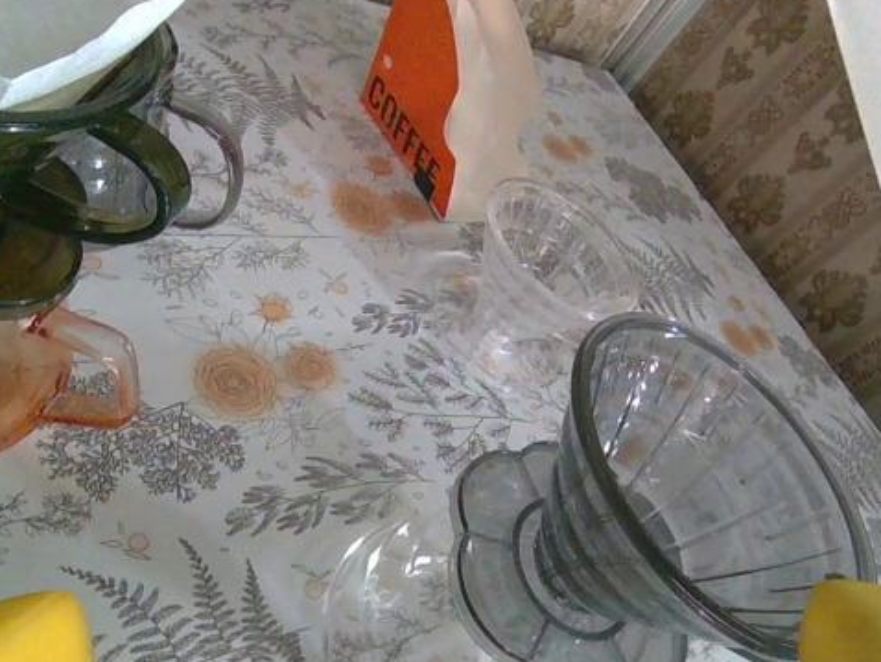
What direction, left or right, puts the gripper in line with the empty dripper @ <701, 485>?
Right.
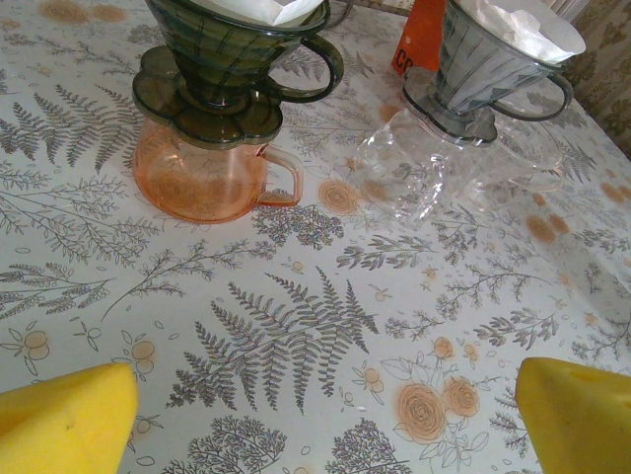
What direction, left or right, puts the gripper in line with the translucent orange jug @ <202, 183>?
Left.
